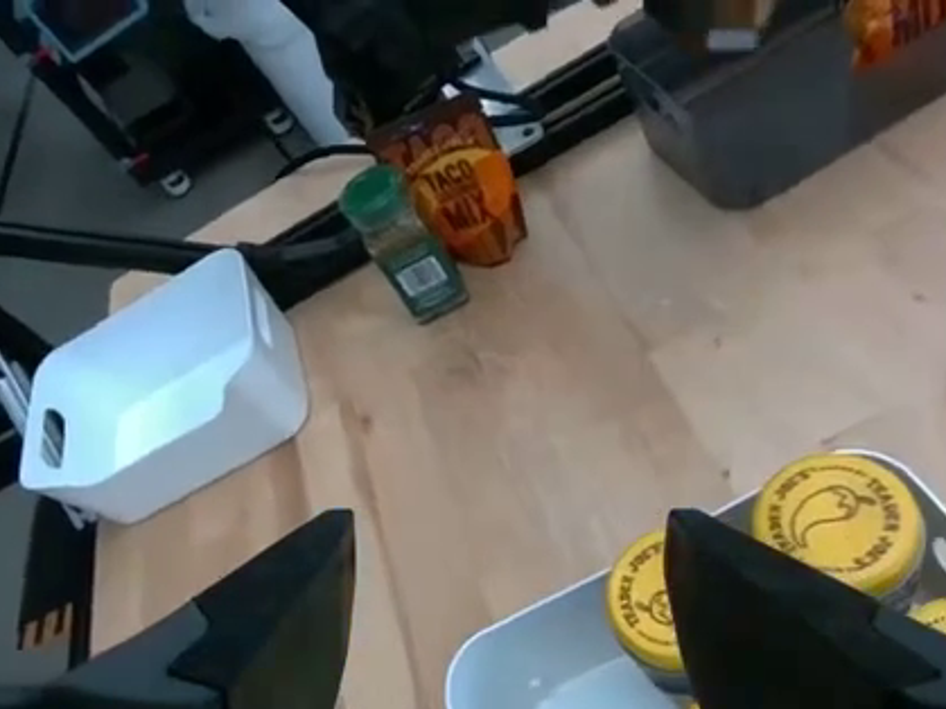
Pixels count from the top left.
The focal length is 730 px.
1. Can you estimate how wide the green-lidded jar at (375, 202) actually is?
3.7cm
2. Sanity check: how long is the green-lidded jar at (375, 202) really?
11.0cm
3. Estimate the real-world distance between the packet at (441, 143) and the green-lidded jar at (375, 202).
6.1cm
